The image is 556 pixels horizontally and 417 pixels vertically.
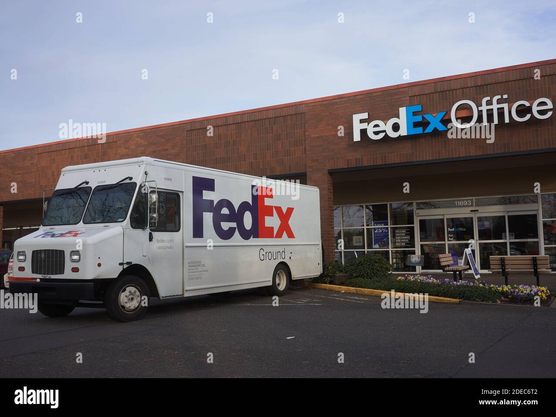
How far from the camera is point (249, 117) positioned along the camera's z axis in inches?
792

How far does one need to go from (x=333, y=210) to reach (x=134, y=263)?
468 inches

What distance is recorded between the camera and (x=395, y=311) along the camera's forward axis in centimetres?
1095

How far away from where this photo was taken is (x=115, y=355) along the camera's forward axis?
6.80 m

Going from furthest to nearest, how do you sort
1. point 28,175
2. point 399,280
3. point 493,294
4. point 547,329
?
point 28,175, point 399,280, point 493,294, point 547,329

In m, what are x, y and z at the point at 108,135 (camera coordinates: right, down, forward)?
(-7.36, -3.17, 23.43)

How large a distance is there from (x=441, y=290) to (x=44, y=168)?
1930cm

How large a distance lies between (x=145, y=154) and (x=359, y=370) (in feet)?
59.8

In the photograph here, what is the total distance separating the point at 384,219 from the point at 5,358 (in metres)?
16.6

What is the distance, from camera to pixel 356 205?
2198 cm

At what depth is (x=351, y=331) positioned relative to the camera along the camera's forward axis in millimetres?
8543

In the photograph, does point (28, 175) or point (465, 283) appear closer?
point (465, 283)

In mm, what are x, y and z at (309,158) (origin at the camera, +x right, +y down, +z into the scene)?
(1115, -1764, 18942)

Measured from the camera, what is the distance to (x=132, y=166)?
34.1ft

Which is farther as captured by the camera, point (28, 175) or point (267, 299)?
point (28, 175)

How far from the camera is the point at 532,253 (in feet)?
62.1

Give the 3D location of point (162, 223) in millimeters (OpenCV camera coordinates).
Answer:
(-2265, 295, 10593)

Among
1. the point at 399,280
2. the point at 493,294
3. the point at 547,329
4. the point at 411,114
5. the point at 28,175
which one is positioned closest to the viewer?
the point at 547,329

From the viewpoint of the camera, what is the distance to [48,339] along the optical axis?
26.7 feet

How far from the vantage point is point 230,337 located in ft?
26.4

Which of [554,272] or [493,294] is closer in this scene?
[493,294]

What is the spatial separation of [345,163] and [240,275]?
715cm

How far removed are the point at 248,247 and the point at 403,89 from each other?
8.17 m
